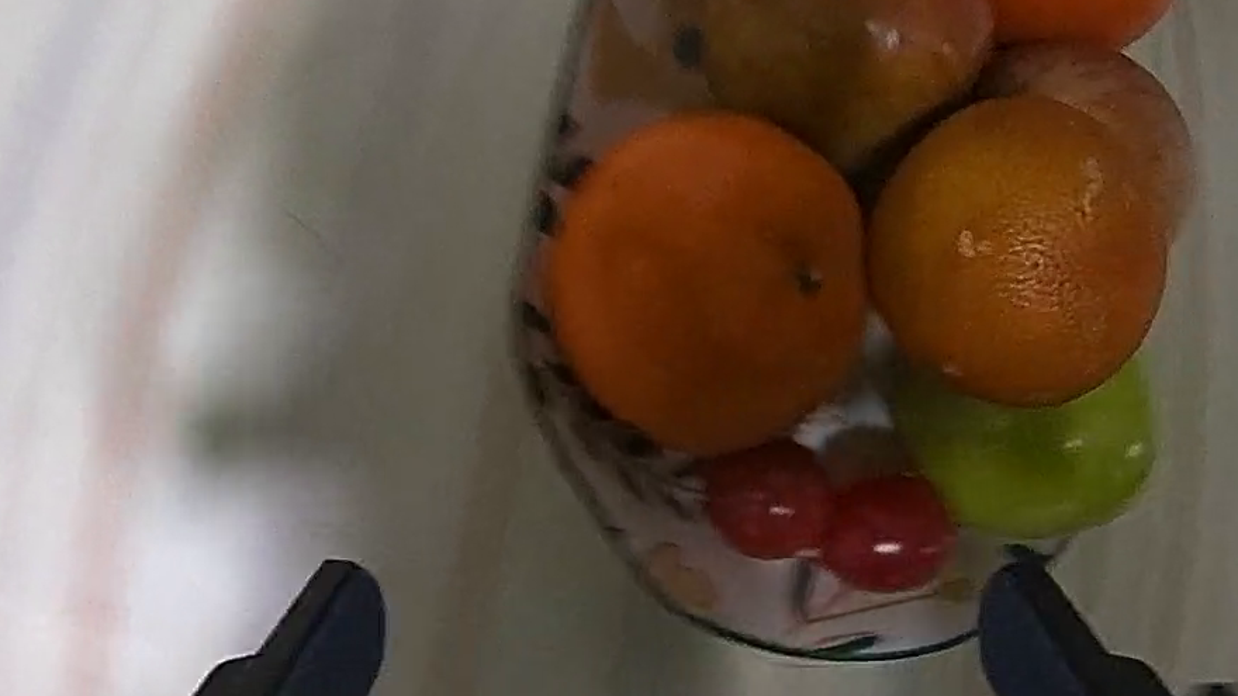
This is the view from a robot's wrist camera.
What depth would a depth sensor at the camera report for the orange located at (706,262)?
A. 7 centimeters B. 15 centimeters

B. 15 centimeters

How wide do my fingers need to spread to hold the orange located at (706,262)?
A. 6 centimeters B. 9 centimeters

A. 6 centimeters

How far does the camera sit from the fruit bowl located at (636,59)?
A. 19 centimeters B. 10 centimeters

A. 19 centimeters

